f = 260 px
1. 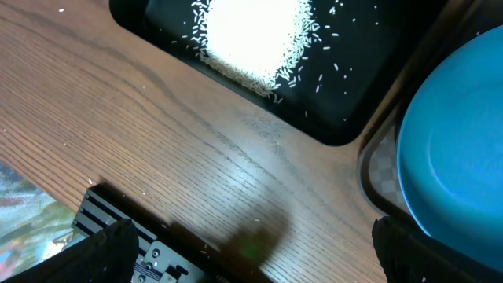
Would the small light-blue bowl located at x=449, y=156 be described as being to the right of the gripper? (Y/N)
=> Y
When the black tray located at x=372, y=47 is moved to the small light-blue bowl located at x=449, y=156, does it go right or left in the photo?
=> Right
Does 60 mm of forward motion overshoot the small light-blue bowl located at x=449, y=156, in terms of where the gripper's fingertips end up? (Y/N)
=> N
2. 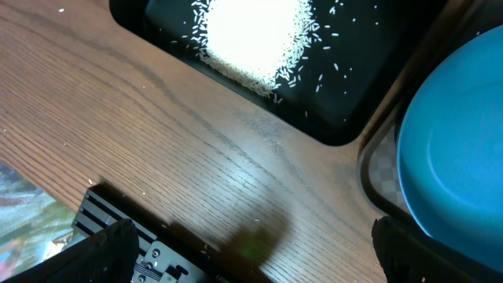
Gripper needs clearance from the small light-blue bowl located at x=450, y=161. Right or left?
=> Left
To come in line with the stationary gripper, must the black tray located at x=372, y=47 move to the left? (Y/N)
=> Y
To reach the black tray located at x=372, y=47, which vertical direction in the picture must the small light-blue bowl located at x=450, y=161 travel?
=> Up
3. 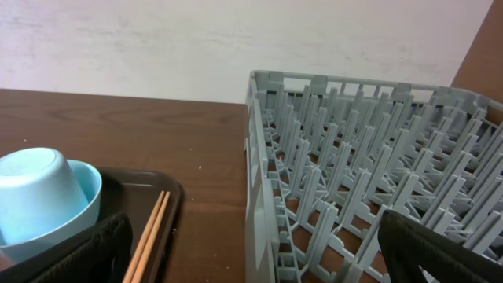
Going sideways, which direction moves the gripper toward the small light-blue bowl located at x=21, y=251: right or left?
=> Left
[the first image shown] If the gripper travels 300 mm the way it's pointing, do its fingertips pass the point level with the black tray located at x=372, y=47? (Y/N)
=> Y
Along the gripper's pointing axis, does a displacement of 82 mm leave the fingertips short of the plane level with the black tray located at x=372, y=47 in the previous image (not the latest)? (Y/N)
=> Y
